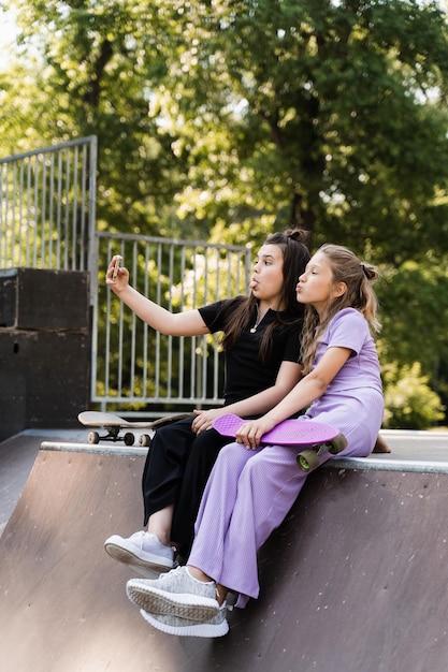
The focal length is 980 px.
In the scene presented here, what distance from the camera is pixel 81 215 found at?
321 inches

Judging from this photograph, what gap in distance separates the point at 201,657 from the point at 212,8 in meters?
14.6

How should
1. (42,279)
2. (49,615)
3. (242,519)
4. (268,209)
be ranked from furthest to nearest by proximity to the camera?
(268,209) > (42,279) > (49,615) > (242,519)

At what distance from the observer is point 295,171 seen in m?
18.9

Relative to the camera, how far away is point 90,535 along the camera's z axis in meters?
4.27

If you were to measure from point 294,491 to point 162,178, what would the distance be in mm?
20001

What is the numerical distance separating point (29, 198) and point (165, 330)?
397cm

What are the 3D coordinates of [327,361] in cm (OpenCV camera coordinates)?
(40, 10, 378)

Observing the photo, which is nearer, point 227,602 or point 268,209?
point 227,602

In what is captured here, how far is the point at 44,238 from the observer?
7.91m

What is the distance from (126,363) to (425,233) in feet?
22.1

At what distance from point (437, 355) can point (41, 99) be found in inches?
388

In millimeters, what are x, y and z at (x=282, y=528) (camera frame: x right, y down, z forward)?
(217, 720, 3676)

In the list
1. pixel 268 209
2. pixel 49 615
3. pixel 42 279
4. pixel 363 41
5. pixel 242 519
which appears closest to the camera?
pixel 242 519

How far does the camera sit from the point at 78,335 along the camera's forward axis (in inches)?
298

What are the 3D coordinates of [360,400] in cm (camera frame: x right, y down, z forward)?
(53, 25, 381)

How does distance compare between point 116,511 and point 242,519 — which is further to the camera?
point 116,511

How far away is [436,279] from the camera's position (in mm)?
19422

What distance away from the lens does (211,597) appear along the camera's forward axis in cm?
335

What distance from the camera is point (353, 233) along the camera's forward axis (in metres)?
20.6

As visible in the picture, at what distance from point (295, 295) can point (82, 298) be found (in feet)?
11.3

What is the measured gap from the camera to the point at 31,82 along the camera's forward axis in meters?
20.6

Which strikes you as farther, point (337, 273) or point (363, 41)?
point (363, 41)
